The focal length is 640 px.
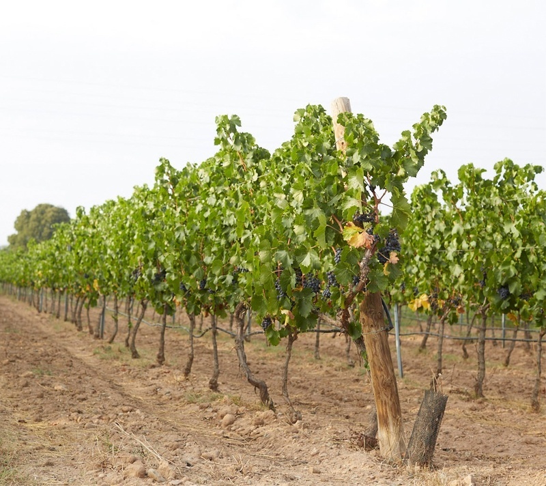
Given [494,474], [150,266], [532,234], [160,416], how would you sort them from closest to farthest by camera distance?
[494,474], [160,416], [532,234], [150,266]

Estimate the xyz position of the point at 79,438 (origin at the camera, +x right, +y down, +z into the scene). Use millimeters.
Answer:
(-1791, 1810, 5969)

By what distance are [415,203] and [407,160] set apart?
26.3 feet

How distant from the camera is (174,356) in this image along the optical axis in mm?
14102

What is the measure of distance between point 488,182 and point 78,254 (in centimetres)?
1168

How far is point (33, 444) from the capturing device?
574 centimetres

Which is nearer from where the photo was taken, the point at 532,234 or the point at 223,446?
the point at 223,446

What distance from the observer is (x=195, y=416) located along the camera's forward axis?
773 centimetres

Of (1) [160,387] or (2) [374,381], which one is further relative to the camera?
(1) [160,387]

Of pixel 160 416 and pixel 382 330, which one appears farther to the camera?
pixel 160 416

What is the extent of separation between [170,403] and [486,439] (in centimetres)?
404

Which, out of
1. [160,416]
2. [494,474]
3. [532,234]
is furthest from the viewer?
[532,234]

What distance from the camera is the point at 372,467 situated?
5.03 meters

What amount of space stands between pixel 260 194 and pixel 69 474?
377cm

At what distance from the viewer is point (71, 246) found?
64.1 feet

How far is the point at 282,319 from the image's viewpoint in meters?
6.46

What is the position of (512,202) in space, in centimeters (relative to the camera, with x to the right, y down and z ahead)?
(349, -59, 939)

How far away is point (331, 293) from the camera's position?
18.1 ft

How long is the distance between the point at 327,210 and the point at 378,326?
41.0 inches

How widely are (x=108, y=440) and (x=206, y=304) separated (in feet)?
13.9

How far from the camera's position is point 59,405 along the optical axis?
298 inches

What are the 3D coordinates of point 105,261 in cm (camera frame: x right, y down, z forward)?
(-386, 43, 1487)

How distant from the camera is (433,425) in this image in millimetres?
5004
